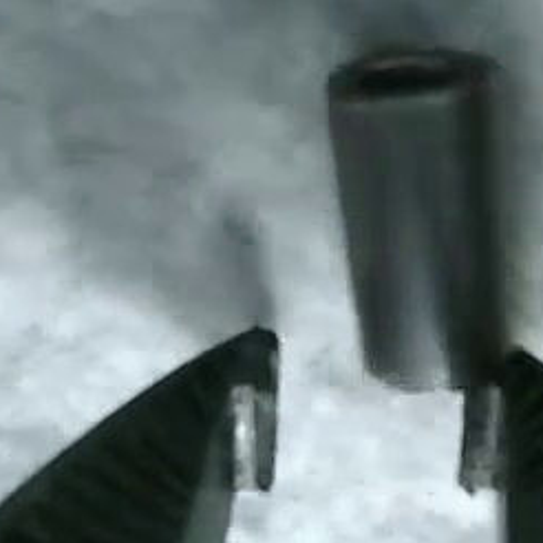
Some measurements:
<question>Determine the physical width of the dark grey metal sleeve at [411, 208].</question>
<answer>About 0.6 inches</answer>
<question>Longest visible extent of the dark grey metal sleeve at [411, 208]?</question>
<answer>About 1.5 inches</answer>
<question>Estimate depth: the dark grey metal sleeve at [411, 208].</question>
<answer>About 4.0 inches</answer>
